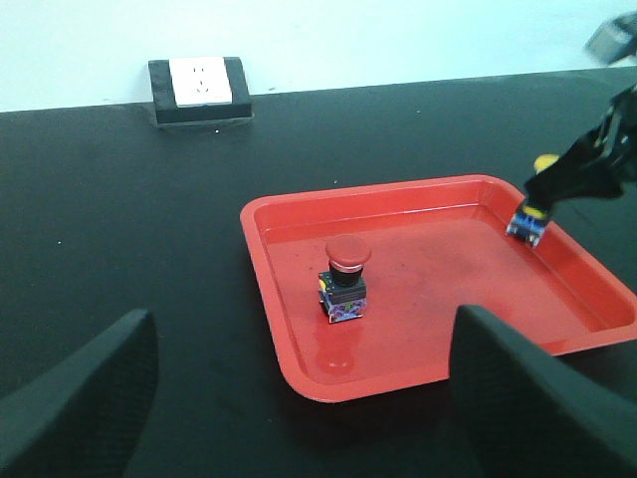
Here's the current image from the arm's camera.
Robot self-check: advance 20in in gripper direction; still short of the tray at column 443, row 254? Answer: No
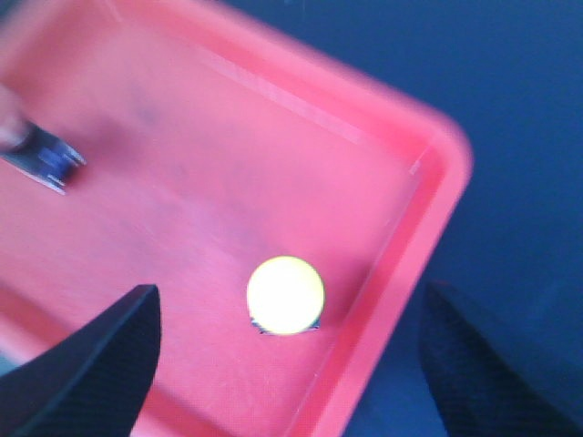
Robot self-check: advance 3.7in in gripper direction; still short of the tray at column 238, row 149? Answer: Yes
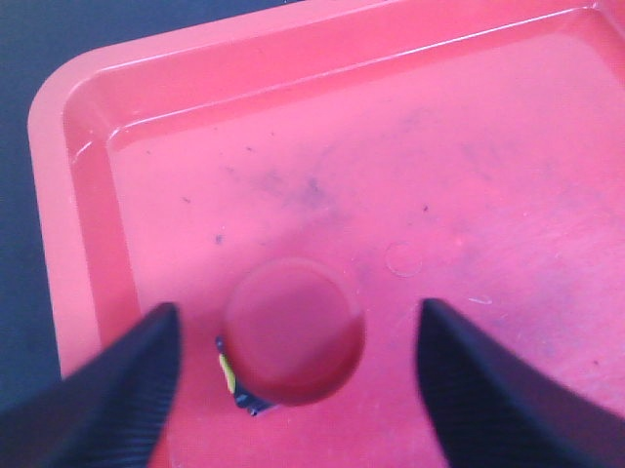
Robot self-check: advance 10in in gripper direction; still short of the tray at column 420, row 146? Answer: No
